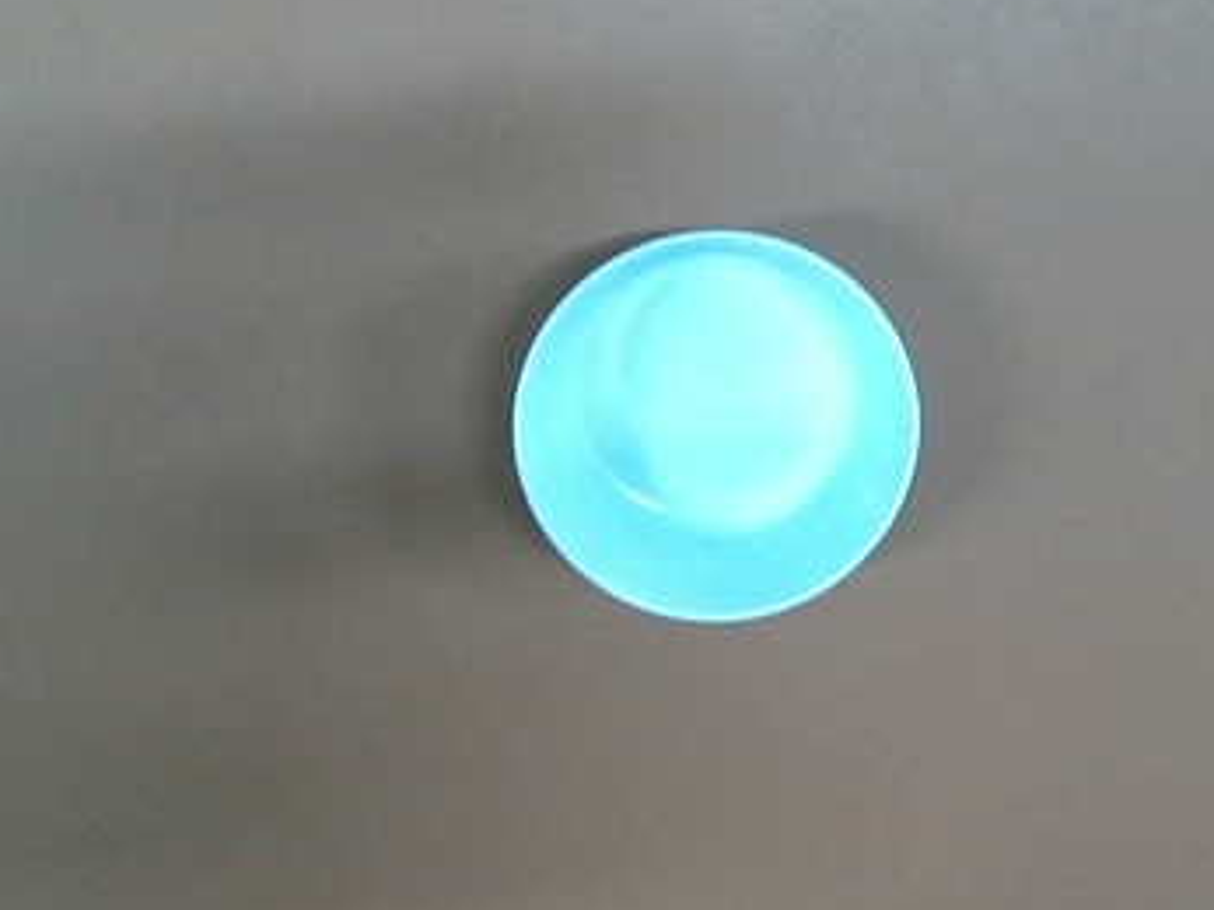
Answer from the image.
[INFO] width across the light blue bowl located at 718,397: 12.1 centimetres
